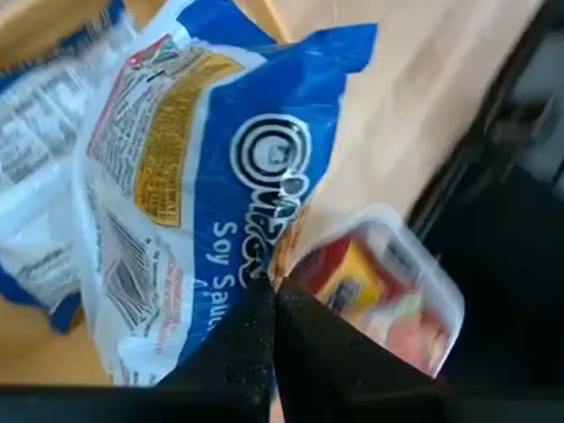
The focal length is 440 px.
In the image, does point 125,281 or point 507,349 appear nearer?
point 125,281

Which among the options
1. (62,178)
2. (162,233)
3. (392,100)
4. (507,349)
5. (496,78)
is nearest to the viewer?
(162,233)

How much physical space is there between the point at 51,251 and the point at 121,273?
0.099m

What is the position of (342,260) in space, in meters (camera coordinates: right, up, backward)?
(0.034, -0.029, -0.265)

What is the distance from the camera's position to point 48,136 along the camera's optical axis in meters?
0.196

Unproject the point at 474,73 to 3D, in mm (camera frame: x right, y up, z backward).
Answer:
(186, 136, -461)

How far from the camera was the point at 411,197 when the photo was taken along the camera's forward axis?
431 millimetres

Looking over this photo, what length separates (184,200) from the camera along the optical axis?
0.111 metres

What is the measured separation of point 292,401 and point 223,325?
0.069 ft

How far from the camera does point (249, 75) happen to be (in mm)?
100

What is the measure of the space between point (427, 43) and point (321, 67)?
355 millimetres

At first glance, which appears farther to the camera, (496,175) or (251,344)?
(496,175)

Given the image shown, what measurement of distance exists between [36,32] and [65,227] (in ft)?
0.339

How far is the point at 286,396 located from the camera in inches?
3.42

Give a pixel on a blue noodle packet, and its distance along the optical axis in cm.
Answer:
(223, 199), 10.6 cm

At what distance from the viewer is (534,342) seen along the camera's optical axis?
807mm

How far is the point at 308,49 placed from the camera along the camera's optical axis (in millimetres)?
98

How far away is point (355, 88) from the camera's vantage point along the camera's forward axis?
36.4 centimetres
